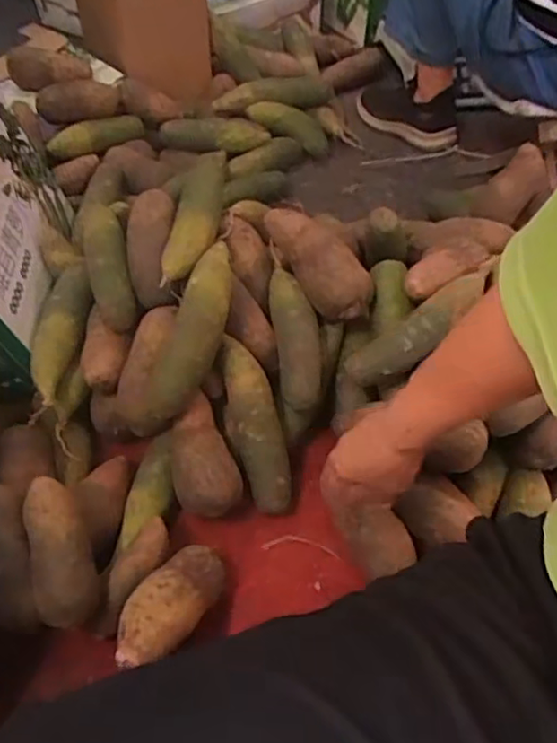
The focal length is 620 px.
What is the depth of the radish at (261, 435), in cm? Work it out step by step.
Endpoints: (228, 336), (277, 515)
Real size ≈ 21.6 cm
Size in the image = √((277 − 228)² + (515 − 336)²) = 186 px
Depth = focal length × real size / size in the image = 620 × 21.6 / 186 = 72.0 cm
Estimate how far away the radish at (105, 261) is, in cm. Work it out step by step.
Endpoints: (96, 205), (120, 333)
Real size ≈ 17.0 cm
Size in the image = √((120 − 96)² + (333 − 205)²) = 130 px
Depth = focal length × real size / size in the image = 620 × 17.0 / 130 = 81.1 cm
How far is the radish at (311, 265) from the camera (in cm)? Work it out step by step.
Endpoints: (285, 207), (358, 318)
Real size ≈ 16.6 cm
Size in the image = √((358 − 285)² + (318 − 207)²) = 133 px
Depth = focal length × real size / size in the image = 620 × 16.6 / 133 = 77.4 cm
